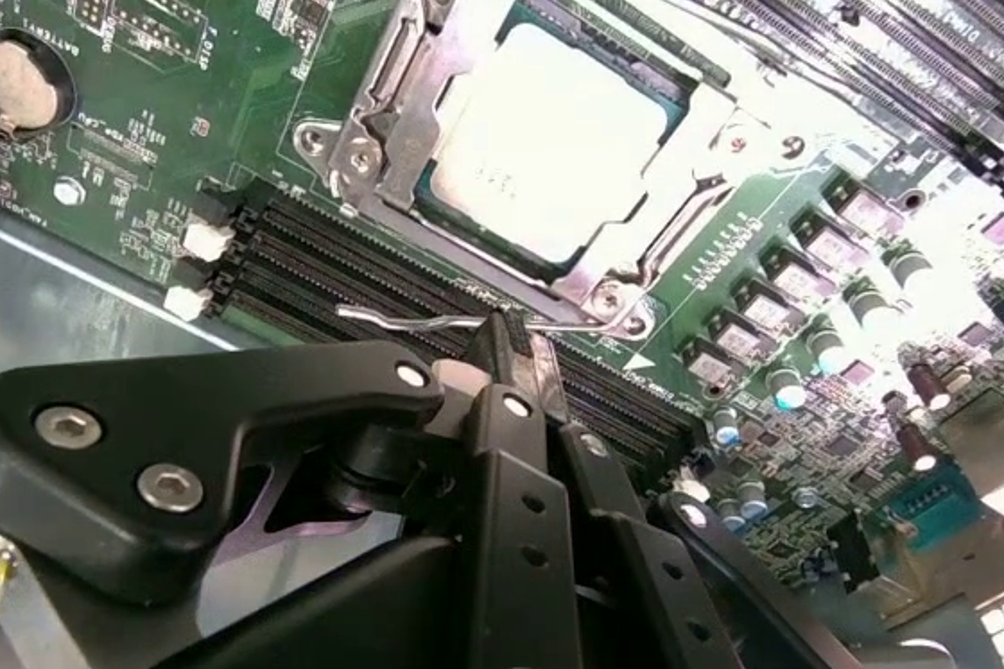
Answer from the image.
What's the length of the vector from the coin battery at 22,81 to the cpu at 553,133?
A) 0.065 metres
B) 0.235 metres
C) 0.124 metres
C
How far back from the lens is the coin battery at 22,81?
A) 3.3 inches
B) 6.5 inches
B
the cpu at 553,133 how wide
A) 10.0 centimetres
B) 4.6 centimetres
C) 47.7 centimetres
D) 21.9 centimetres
B
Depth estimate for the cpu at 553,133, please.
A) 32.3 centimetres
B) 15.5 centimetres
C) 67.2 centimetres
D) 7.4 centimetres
B
